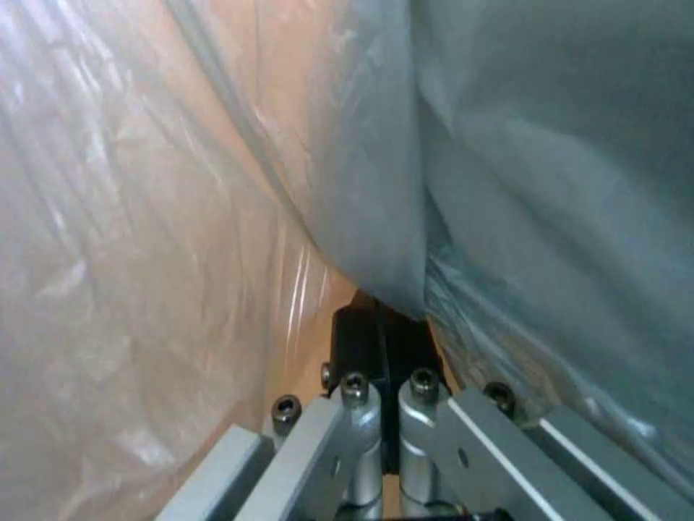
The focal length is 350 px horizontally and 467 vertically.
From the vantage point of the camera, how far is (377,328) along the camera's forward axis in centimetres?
11.5
